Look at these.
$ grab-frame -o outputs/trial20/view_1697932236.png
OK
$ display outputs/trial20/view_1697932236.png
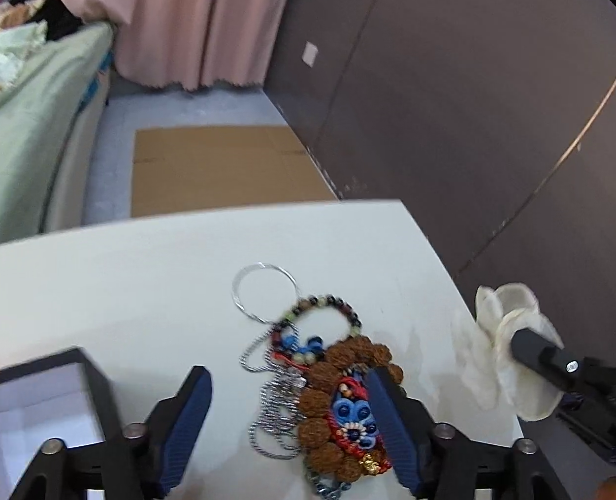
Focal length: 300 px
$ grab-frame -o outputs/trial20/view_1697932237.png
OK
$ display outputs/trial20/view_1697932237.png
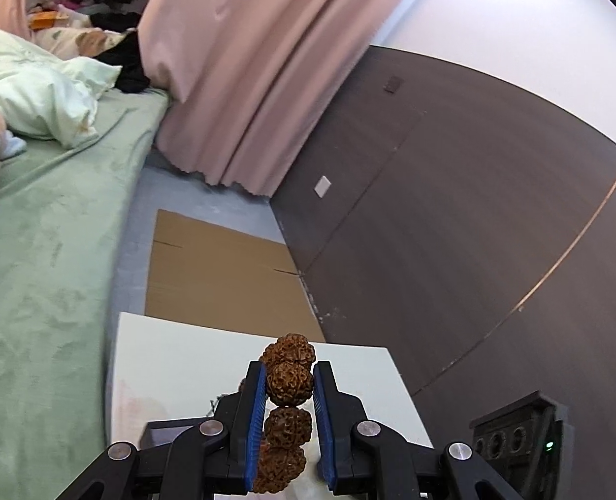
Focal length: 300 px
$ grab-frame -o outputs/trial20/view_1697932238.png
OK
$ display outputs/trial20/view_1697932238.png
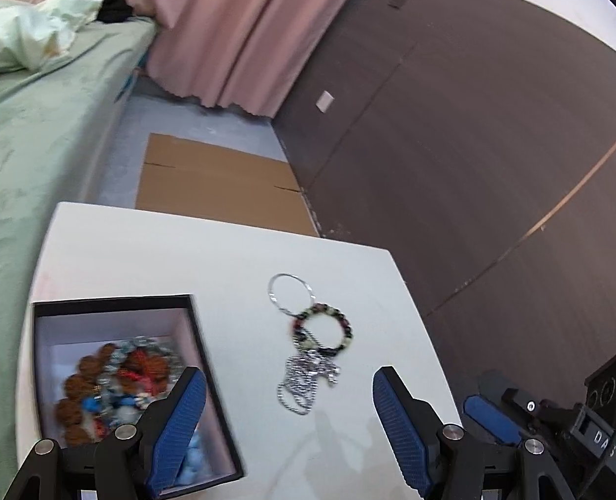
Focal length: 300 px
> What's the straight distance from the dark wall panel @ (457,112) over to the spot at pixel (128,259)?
Approx. 86.4 centimetres
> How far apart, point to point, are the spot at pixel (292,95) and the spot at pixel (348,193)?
Approx. 82.4 centimetres
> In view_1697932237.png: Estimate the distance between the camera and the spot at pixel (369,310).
Approx. 102.7 centimetres
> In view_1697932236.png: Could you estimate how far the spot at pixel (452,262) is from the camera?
Approx. 66.7 centimetres
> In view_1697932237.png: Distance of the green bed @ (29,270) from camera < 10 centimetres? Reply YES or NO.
NO
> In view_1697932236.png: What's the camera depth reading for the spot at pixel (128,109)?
Approx. 112.5 centimetres
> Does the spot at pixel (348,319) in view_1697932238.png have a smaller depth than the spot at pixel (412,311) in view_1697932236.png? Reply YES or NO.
NO
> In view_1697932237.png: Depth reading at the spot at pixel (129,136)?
Approx. 64.1 centimetres
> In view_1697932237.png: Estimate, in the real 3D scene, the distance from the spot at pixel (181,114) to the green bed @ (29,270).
Approx. 130.7 centimetres
